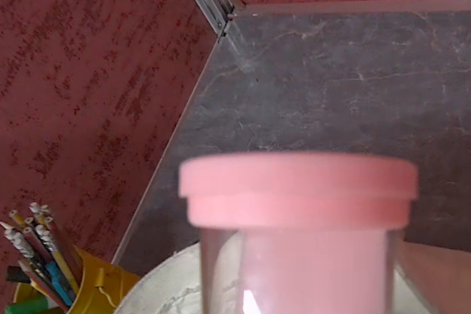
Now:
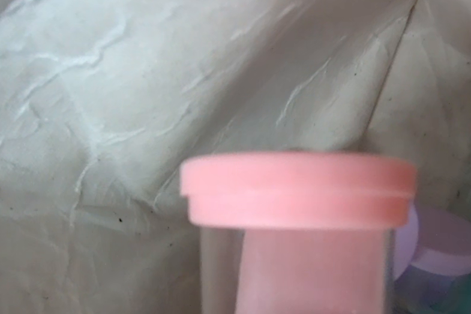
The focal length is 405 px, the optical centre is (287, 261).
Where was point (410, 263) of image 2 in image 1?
out of view
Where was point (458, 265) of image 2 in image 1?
out of view
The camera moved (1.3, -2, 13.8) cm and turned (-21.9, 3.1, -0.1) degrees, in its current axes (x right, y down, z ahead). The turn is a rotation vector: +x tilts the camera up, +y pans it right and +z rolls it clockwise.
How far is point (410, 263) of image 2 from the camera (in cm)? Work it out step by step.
Same point in image 1: out of view, so can't triangulate
Depth by eye ≈ 16.6 cm
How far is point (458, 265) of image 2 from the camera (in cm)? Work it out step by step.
Same point in image 1: out of view, so can't triangulate
Depth by eye ≈ 17.2 cm
